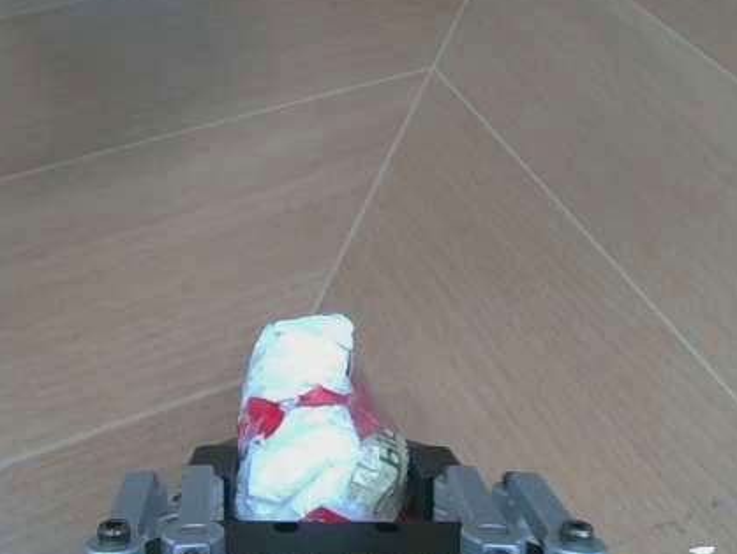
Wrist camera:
the floor at (50, 212) / the spot at pixel (466, 71) distance: 22.2 centimeters
further back: the spot at pixel (64, 69) or the floor at (50, 212): the spot at pixel (64, 69)
straight-line distance the spot at pixel (704, 131) to the spot at pixel (528, 205): 10.8 centimeters
